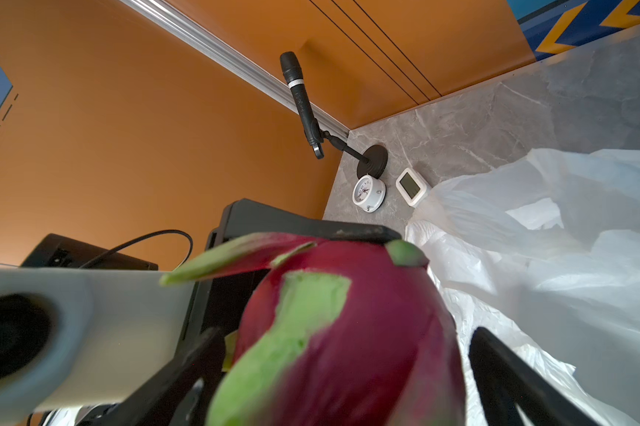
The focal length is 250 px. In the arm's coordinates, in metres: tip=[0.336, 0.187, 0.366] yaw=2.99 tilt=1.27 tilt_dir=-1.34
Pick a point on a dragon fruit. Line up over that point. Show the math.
Dragon fruit: at (348, 305)
Going straight down, the gripper lands at: (560, 366)
Gap right in the image ~ 0.032 m (measured parallel to the ground, though from here the point appears left of the landing spot)
Gap up in the image ~ 0.002 m
Image right, in the arm's axes = (cos(yaw), sin(yaw)) = (cos(2.99), sin(2.99)) = (-0.989, 0.151)
Image up, in the arm's axes = (-sin(yaw), cos(yaw)) = (-0.151, -0.989)
Move = gap right * image right + gap up * image up = 0.032 * (-0.989, 0.151) + 0.002 * (-0.151, -0.989) = (-0.032, 0.003) m
Target = tip + move = (0.336, 0.187) + (-0.032, 0.003) = (0.304, 0.190) m
Distance to move = sqrt((-0.032)**2 + 0.003**2) = 0.032 m
Lined up before moving (within 0.02 m)? 0.032 >= 0.02, so no
